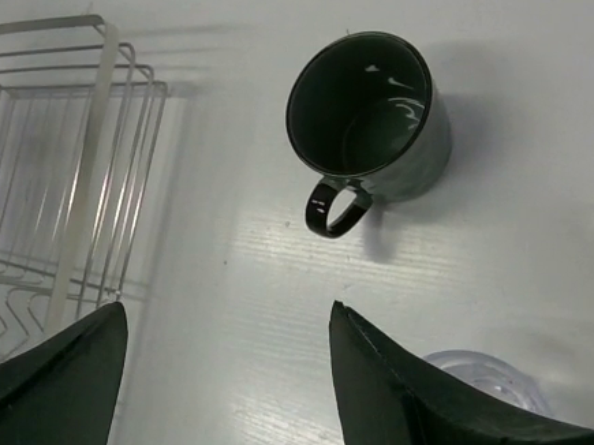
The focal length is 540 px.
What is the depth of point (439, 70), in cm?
38.3
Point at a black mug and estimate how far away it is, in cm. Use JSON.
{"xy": [365, 116], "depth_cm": 40.1}
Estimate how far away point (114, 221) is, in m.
0.523
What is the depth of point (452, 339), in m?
0.351
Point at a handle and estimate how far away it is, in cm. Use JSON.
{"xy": [320, 202], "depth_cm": 33.0}
